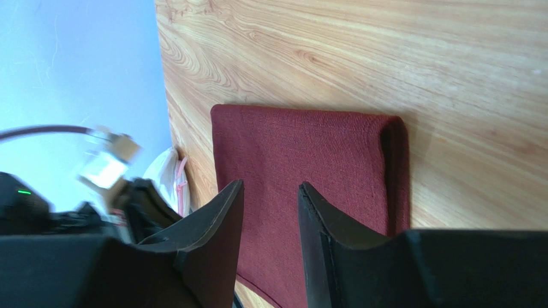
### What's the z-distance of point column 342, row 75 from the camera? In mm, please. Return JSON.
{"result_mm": 173}

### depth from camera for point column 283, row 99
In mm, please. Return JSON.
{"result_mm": 233}

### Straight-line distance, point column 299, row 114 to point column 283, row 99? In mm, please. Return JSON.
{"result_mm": 31}

